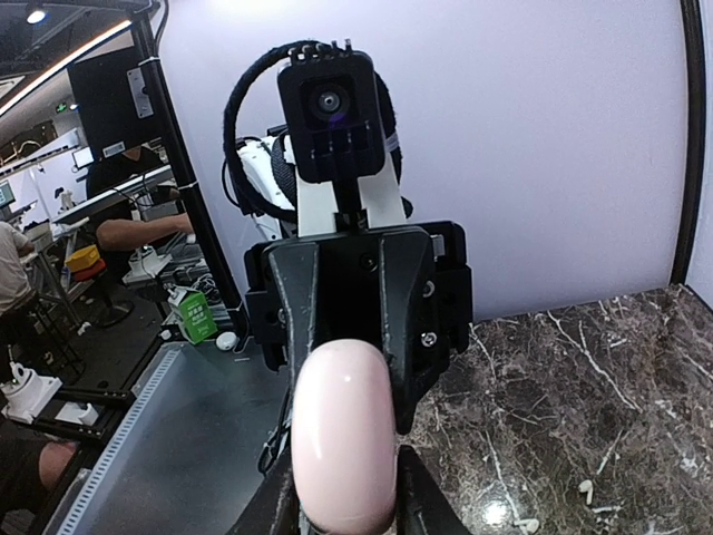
Seen from the camera, the spot at pixel (x=225, y=97) lies at a depth of 24 inches.
Seen from the camera, the spot at pixel (x=625, y=157) lies at a depth of 22 inches.
For the spot at pixel (x=119, y=95) versus the spot at pixel (x=46, y=298), the deeper object is the spot at pixel (x=46, y=298).
Measured from the camera, the spot at pixel (x=124, y=486) is 20 inches away.
From the viewpoint of this photo, the spot at pixel (x=280, y=341) is 7 inches away.
The camera is separated from the spot at pixel (x=233, y=419) by 24 inches.
The straight-line distance between the spot at pixel (x=225, y=97) and the spot at pixel (x=233, y=419) is 22 inches.
